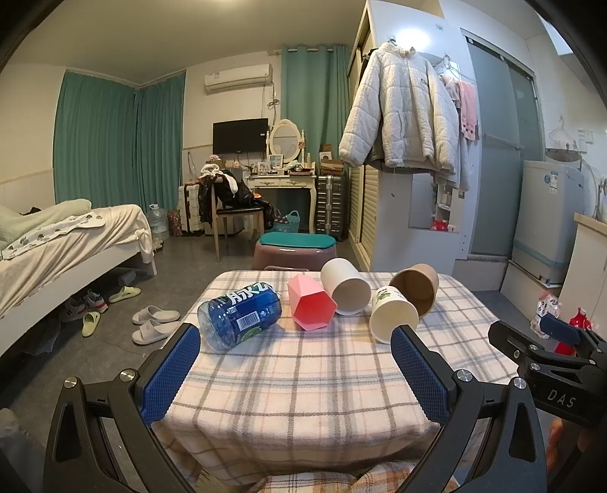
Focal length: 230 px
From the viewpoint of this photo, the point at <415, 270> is 34.6 cm away.
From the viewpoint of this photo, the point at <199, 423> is 18.9 cm away.
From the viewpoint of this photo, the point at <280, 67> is 225.0 cm away.
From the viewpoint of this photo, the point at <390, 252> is 136.0 cm away.
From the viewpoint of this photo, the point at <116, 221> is 122.0 cm away.
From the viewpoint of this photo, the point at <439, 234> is 128.0 cm away.
